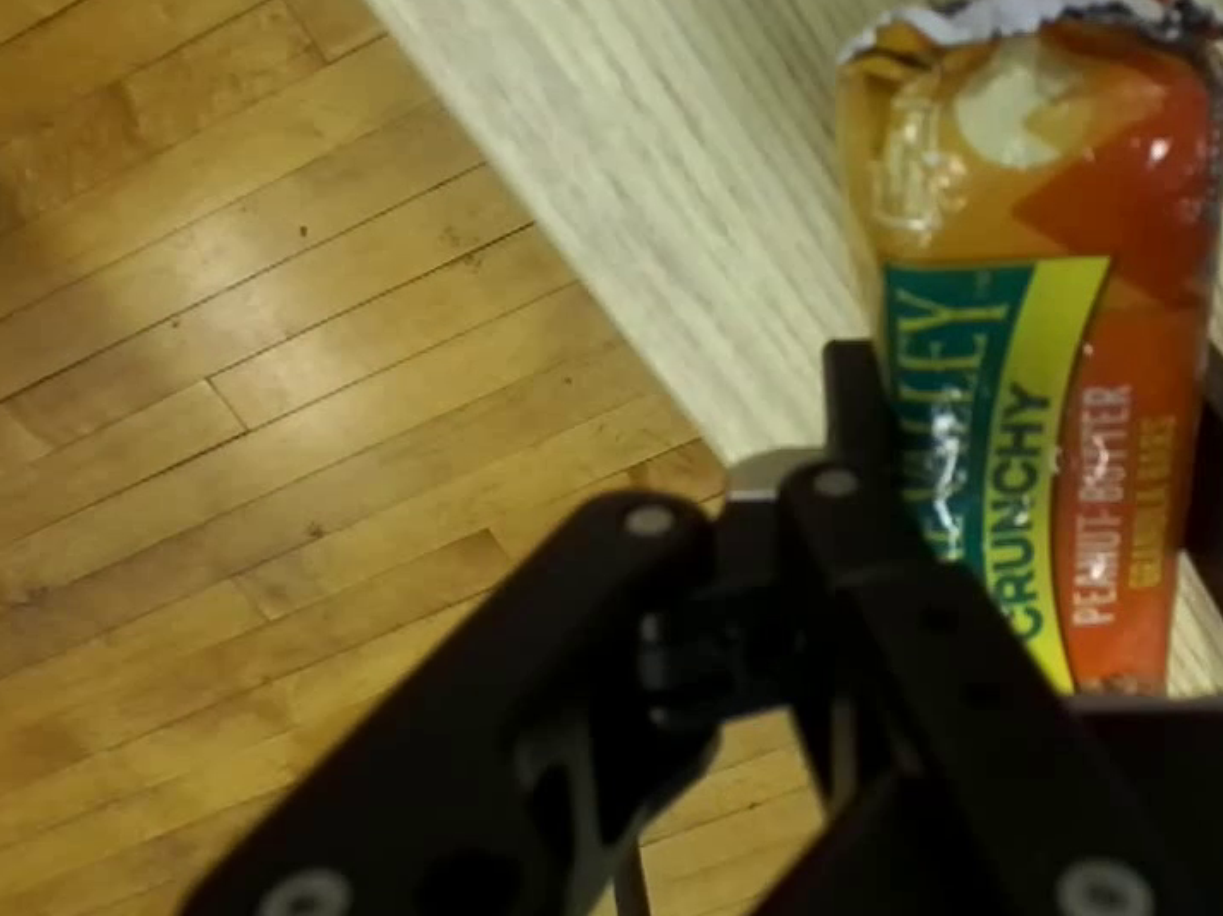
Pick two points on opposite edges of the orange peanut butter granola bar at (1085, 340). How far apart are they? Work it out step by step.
Real size ~ 3.5 cm
Opposite edges: (877, 326), (1204, 348)
Size in the image = sqrt((1204 - 877)**2 + (348 - 326)**2) = 328 px
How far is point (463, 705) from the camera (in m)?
0.096
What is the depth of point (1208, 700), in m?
0.100
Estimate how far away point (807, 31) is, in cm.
18.2
